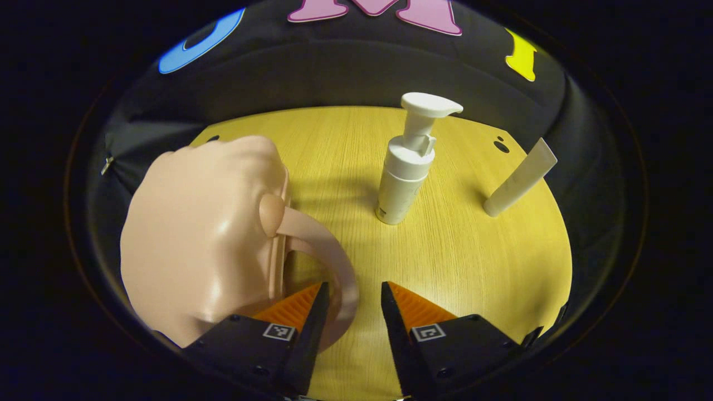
What is the depth value of the surface at (338, 175)? (Unit: inches)

11.3

From this vantage point, how far off is the surface at (343, 138)? (Unit: inches)

13.3

Tell me the distance from the viewpoint to the surface at (230, 104). (Unit: inches)

13.5

distance camera the surface at (442, 173)
(Unit: inches)

11.7

Estimate, in the real 3D scene, the distance from the surface at (442, 173) to the surface at (370, 271). (Unit: inches)

8.8

